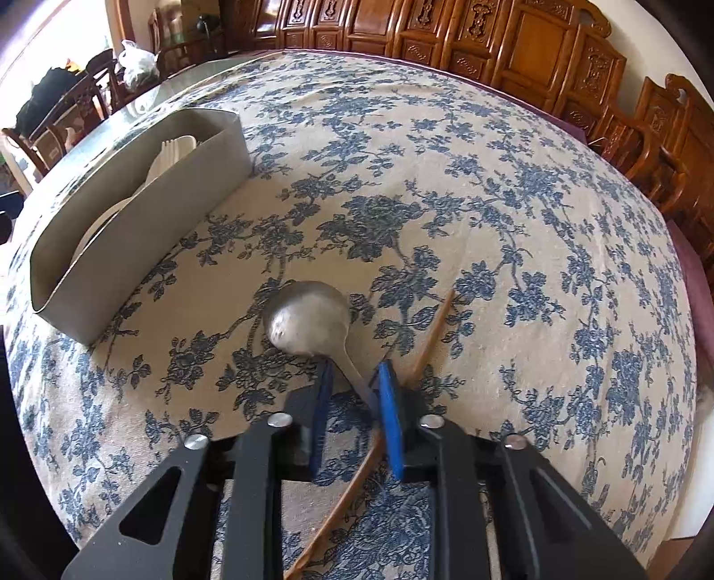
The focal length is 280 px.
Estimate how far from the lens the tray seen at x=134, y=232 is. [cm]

That's 12.7 cm.

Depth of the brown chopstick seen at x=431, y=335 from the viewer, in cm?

The depth is 14.0 cm.

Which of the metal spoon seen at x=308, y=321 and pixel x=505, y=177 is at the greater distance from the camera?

Pixel x=505, y=177, by depth.

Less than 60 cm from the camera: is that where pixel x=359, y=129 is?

Yep

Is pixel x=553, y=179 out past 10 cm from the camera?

Yep

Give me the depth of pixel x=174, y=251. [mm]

Pixel x=174, y=251 sits about 163 mm away.

